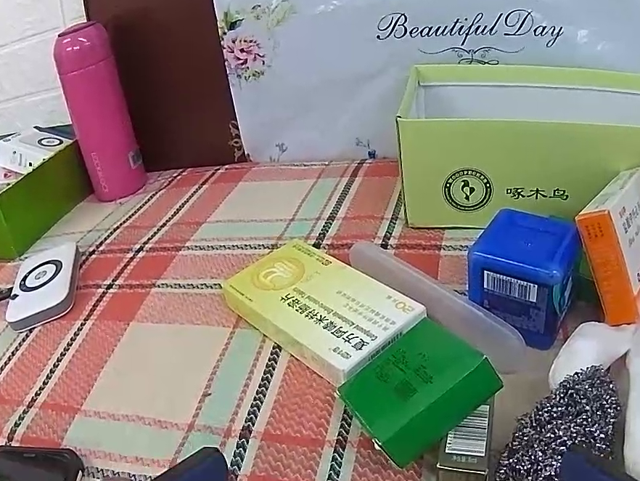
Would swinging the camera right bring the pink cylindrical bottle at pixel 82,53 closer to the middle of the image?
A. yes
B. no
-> B
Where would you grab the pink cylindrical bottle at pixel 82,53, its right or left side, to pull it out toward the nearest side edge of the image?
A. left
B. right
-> A
